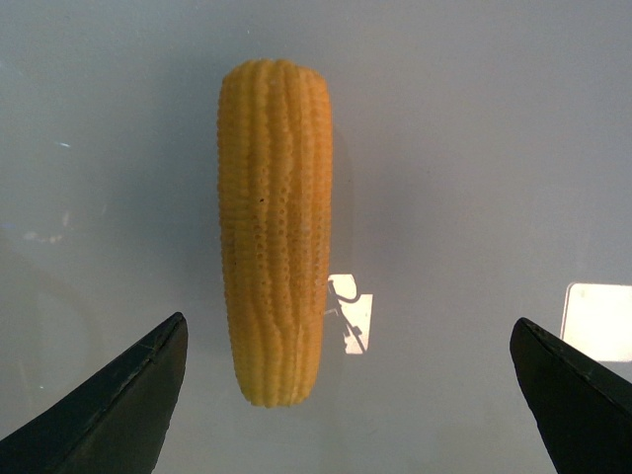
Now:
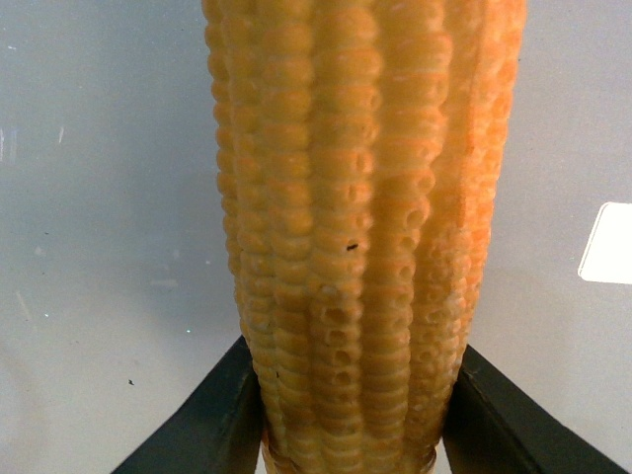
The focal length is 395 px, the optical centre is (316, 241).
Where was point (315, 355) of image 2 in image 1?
[254, 249]
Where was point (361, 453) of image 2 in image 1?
[276, 300]
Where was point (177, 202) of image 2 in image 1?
[192, 215]
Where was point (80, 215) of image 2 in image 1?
[140, 223]
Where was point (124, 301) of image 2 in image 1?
[158, 272]
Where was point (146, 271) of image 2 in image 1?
[172, 254]
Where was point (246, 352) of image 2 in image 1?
on the gripper
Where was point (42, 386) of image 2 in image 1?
[103, 330]
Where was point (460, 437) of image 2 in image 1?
on the gripper
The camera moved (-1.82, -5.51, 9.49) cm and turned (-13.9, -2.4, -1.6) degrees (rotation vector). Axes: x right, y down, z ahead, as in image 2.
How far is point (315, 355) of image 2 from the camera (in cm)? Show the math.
Same point in image 1: (254, 249)
Lens distortion: small
With the camera's turn undone = (254, 249) rotated by (13.9, 2.4, 1.6) degrees = (271, 150)
Disparity in y = 150 − 355 = -205 px
Pixels from centre = 150 − 241 = -91 px
Depth = (focal length × move down − pixels from centre × move ahead) ÷ disparity = (395 × (-5.51) − (-91) × 9.49) ÷ (-205) = (-2176.45 − (-863.59)) ÷ (-205) = -1312.86 ÷ (-205) = 6.4 cm
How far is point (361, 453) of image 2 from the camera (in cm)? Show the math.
Same point in image 1: (276, 300)
Lens distortion: small
With the camera's turn undone = (276, 300) rotated by (13.9, 2.4, 1.6) degrees = (293, 203)
Disparity in y = 203 − 453 = -250 px
Pixels from centre = 203 − 241 = -38 px
Depth = (focal length × move down − pixels from centre × move ahead) ÷ disparity = (395 × (-5.51) − (-38) × 9.49) ÷ (-250) = (-2176.45 − (-360.62)) ÷ (-250) = -1815.83 ÷ (-250) = 7.3 cm
